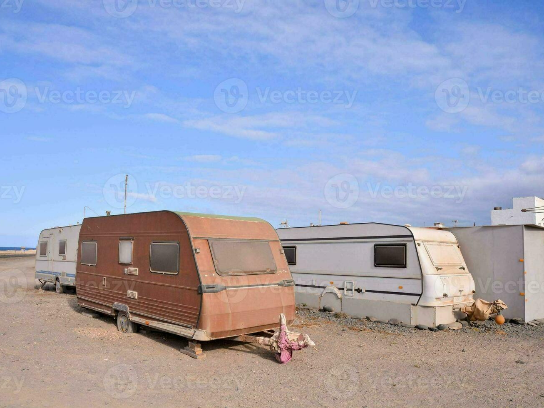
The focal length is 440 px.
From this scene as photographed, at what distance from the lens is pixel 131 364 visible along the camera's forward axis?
7.56 meters

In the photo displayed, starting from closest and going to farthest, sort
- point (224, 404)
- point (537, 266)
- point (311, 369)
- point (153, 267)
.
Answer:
point (224, 404), point (311, 369), point (153, 267), point (537, 266)

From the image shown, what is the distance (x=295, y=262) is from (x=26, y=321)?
7.90 meters

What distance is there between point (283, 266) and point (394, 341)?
2.99m

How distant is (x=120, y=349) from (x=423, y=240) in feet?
24.8

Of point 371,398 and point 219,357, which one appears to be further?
point 219,357

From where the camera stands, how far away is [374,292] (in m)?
11.9

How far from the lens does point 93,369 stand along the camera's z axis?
7126mm

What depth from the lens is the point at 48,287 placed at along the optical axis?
21.3 metres

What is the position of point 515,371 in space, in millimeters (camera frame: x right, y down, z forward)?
(4120, 2838, 7568)

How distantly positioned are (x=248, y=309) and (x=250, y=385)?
6.36 feet

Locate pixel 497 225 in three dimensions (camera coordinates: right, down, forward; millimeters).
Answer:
(5952, 571, 11790)

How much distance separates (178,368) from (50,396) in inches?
82.9

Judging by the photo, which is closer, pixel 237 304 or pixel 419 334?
pixel 237 304

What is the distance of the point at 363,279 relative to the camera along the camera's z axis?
481 inches

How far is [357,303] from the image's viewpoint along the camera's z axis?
12337mm

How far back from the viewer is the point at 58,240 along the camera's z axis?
18.4 m

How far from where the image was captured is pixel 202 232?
8.50 metres

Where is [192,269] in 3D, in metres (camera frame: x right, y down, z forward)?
(-1.48, 1.23, 8.11)

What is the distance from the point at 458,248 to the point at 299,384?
7.42 m

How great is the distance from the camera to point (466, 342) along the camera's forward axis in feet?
31.7

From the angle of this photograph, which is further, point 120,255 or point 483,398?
point 120,255

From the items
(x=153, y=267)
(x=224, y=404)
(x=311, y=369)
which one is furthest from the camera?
(x=153, y=267)
